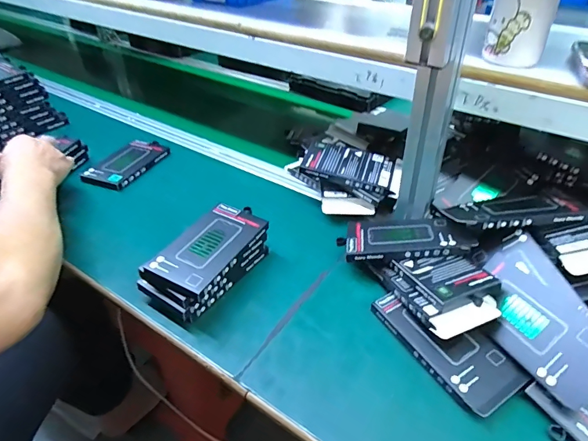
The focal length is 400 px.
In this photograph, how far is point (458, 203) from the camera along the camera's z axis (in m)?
0.525

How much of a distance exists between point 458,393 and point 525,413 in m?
0.059

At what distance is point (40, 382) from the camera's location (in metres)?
0.628

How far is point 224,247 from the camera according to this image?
18.66 inches

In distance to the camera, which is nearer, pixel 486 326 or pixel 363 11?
pixel 486 326

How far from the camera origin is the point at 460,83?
1.472ft

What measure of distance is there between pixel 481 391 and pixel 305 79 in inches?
30.36

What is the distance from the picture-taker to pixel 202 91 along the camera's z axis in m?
1.271

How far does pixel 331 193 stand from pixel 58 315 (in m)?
0.407

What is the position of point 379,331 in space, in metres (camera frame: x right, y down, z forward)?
(0.093, 0.120, 0.439)

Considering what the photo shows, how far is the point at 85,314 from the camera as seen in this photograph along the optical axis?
0.593 metres

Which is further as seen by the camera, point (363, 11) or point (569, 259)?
point (363, 11)

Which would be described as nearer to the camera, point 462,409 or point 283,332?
point 462,409

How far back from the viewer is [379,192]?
557 millimetres

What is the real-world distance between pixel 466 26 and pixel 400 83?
115 mm

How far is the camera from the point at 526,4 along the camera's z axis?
0.385 m

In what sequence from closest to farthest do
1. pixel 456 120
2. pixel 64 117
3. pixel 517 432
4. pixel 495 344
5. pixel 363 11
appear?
pixel 517 432 < pixel 495 344 < pixel 456 120 < pixel 64 117 < pixel 363 11

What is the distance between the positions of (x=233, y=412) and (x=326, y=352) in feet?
2.142

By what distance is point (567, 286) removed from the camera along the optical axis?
15.94 inches

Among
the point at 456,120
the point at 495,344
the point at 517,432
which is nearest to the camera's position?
the point at 517,432

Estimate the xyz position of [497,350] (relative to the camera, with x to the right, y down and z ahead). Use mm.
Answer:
(206, 131, 401)

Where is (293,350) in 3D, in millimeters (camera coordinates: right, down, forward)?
(1, 136, 433)

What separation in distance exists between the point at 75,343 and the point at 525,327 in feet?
1.969
